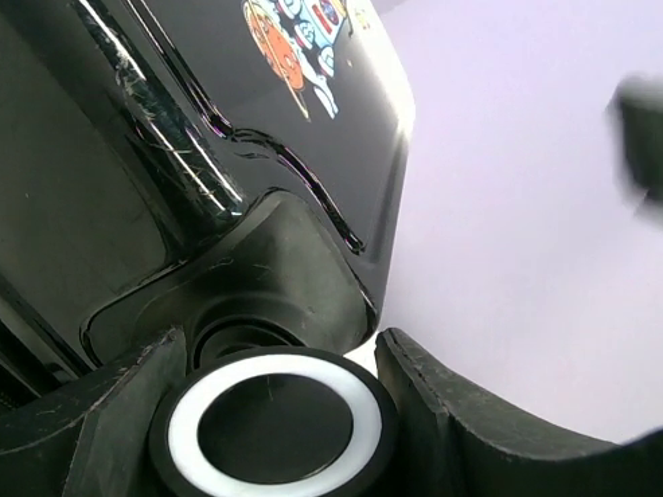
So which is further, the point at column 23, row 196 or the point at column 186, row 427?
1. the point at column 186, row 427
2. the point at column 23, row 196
2
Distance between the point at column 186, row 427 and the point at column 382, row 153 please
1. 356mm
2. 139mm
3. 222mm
3
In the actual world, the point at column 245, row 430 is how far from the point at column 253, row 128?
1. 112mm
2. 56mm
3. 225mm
1
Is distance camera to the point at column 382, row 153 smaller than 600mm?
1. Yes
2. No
1
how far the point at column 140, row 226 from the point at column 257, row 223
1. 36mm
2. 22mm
1
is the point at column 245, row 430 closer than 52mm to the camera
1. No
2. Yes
1
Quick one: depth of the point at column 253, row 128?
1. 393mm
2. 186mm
2
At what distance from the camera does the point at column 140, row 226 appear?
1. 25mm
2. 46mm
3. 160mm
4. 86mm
3
